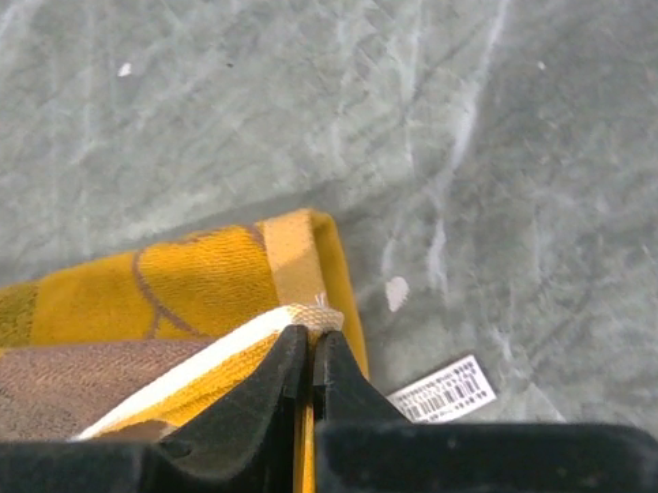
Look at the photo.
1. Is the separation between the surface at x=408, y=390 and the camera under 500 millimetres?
yes
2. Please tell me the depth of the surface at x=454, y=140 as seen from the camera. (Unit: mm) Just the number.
185
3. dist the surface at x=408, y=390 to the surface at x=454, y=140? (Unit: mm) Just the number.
80
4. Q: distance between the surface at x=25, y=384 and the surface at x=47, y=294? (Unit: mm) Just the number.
33
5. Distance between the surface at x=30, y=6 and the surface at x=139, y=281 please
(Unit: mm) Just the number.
128
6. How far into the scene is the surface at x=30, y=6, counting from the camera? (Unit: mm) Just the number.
244
